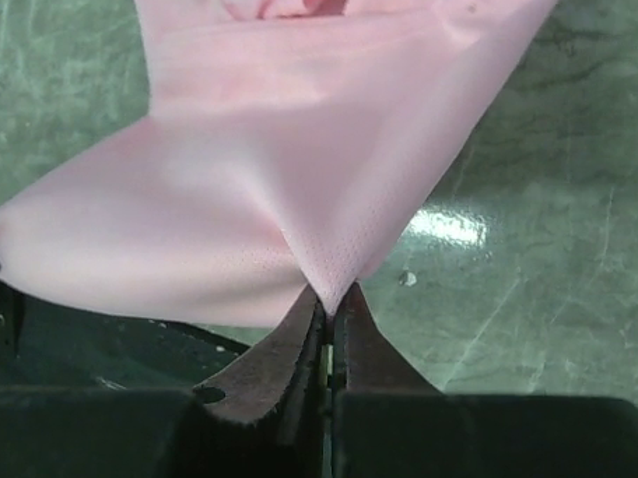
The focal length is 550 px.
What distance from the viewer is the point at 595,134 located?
234mm

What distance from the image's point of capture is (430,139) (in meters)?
0.175

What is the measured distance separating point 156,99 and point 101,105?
95 millimetres

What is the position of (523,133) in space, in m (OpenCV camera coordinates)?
(0.096, -0.049, 0.250)

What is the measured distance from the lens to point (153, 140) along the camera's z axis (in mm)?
274

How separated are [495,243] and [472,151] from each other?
47 mm

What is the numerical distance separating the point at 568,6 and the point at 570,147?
6.1 centimetres

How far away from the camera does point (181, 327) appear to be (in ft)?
1.288

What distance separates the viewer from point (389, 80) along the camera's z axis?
0.241 meters

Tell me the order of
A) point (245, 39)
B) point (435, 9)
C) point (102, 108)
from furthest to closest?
point (102, 108), point (245, 39), point (435, 9)

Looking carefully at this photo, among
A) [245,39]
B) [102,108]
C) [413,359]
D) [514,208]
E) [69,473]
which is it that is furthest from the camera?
[102,108]

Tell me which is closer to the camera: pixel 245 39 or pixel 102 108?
pixel 245 39

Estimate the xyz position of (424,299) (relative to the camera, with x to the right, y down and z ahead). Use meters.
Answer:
(0.057, 0.033, 0.293)

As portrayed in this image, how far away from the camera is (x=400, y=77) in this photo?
0.781 ft

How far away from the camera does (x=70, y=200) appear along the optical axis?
0.237m

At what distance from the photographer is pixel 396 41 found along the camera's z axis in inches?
9.69

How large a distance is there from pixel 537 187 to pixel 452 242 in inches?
1.99

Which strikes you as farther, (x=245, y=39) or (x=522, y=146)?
(x=245, y=39)

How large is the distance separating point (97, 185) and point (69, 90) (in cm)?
19.9

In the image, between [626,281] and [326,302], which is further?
[626,281]

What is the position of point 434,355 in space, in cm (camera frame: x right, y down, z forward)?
(6.3, 6.3, 29.7)

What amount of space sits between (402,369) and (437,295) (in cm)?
21.0

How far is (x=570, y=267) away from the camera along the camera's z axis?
251mm
